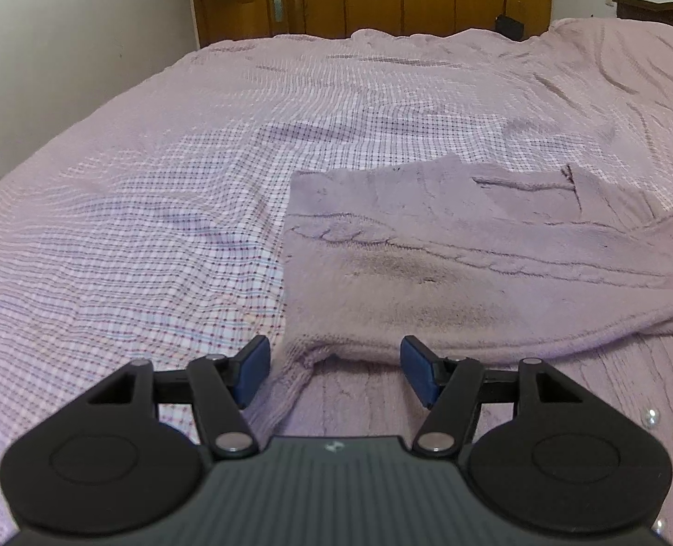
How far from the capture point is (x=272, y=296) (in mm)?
207

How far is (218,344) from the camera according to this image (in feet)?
0.611

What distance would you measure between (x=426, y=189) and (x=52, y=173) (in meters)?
0.513

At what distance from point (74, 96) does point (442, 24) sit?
2605 millimetres

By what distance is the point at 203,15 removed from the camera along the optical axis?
2287 millimetres

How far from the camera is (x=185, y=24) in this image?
223.2cm

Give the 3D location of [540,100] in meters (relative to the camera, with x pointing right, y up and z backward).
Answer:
(0.375, 0.314, -0.494)

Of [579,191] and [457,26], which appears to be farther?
[457,26]

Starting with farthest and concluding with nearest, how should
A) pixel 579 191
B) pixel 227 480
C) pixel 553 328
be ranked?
1. pixel 579 191
2. pixel 553 328
3. pixel 227 480

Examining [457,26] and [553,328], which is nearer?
[553,328]

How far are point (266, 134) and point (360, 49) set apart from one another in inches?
27.75

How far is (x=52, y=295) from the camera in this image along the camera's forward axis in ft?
0.687

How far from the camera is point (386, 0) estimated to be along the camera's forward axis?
6.543 ft

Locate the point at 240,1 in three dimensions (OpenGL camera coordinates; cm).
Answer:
(-81.1, 229.3, -216.0)

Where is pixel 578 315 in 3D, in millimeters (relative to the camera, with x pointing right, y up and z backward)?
(153, -28, -179)

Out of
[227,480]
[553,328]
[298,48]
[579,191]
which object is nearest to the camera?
[227,480]

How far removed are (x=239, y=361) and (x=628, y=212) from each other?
14.34 inches

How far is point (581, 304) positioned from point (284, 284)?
0.194 m

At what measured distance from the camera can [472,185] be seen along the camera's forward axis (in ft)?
0.918

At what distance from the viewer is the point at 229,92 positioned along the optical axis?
546 mm

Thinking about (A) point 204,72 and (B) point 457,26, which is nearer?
(A) point 204,72

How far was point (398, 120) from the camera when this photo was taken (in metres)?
0.375

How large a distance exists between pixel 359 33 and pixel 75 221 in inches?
49.94
